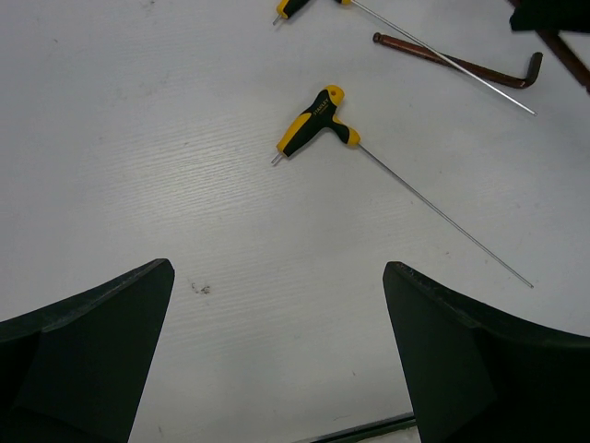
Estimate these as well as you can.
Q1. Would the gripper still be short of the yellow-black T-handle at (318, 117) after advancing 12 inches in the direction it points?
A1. no

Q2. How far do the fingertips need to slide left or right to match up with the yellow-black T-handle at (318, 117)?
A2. 0.028 meters right

